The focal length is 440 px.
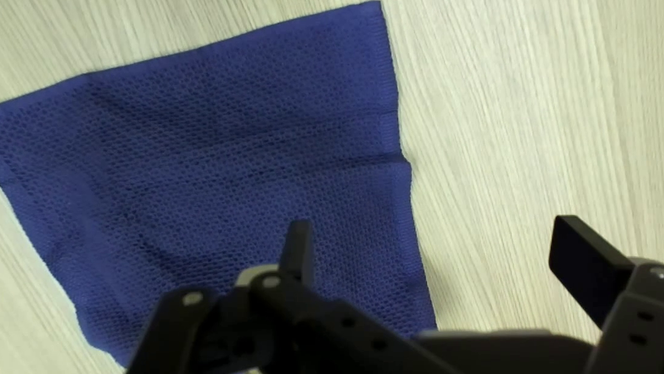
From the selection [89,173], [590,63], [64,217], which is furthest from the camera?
[64,217]

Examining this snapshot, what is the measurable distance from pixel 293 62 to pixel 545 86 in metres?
0.195

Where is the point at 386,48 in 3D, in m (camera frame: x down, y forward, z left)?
(-0.103, 0.330, -0.041)

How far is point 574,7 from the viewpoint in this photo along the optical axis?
0.317 metres

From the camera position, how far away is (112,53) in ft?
1.127

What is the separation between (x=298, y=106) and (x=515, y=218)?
20.6cm

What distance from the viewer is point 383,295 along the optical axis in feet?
1.239

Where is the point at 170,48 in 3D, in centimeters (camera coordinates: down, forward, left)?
(-10.5, 34.0, 12.2)

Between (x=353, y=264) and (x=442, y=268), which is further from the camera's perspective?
(x=442, y=268)

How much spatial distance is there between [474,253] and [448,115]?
0.126 meters

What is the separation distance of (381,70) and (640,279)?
0.847 ft

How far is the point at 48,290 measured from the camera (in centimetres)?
41.6

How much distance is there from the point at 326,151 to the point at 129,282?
196mm

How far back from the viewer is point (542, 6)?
0.318 metres

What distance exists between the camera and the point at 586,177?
14.13 inches

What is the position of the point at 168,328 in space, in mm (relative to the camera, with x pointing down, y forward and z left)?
(30, 97, 35)

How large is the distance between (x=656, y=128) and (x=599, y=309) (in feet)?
0.963

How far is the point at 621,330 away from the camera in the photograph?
8.2cm

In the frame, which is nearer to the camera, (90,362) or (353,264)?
(353,264)

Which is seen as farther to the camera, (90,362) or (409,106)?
(90,362)

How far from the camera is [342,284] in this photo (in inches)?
14.43

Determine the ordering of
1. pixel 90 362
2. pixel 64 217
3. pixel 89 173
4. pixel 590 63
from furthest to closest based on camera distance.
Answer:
1. pixel 90 362
2. pixel 64 217
3. pixel 89 173
4. pixel 590 63

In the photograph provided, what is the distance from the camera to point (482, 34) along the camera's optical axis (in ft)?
1.072
